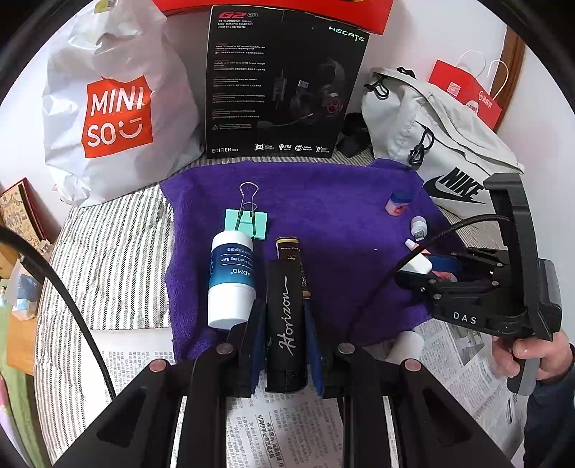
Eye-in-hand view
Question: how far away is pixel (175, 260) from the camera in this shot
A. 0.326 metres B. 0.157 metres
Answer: B

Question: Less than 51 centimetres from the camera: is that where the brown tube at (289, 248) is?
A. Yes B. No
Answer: A

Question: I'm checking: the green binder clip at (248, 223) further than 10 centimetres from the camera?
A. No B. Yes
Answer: B

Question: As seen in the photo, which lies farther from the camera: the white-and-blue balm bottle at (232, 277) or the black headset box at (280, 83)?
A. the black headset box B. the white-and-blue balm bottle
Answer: A

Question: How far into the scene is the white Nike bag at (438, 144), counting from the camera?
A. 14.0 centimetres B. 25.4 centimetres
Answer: B

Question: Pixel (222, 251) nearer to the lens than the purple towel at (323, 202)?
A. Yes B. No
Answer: A

